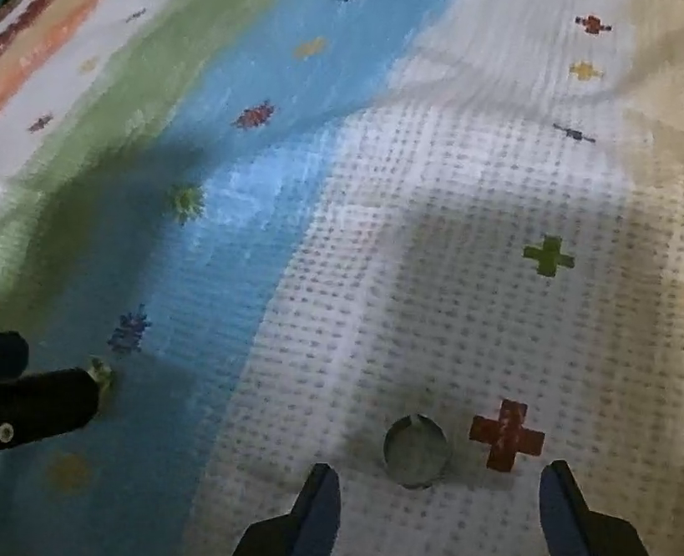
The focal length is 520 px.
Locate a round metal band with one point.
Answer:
(415,450)

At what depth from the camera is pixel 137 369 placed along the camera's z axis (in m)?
0.17

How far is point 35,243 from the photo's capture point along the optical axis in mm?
227

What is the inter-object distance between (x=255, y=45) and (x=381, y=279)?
0.18 metres

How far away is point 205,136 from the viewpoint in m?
0.23

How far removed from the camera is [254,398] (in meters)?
0.15

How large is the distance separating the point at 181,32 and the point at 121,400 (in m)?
0.25

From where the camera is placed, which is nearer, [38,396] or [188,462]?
[38,396]

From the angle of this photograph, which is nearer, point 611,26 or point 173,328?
point 173,328

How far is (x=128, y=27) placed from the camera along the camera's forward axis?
1.123 feet

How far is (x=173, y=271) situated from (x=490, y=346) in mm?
120

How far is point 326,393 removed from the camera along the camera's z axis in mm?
147

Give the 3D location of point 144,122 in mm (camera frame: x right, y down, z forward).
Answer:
(-109, -86, 256)

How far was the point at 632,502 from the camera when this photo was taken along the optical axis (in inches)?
4.24

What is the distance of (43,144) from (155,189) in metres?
0.13

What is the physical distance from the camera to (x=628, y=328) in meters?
0.13

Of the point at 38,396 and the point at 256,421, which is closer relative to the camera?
the point at 38,396

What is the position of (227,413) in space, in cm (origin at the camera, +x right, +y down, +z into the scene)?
(-3.6, 4.0, 15.3)
